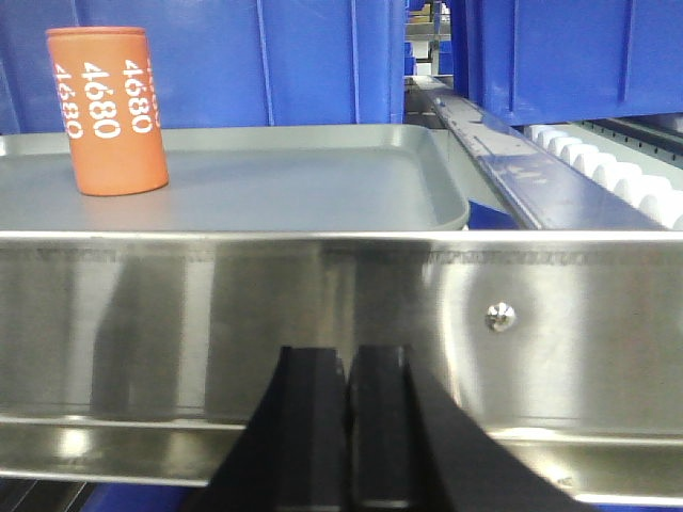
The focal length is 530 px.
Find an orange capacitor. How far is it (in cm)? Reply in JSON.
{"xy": [100, 63], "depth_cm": 25.3}
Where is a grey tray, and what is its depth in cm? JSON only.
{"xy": [345, 176], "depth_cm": 31.7}
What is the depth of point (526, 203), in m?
0.193
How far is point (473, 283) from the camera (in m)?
0.164
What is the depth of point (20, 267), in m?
0.179
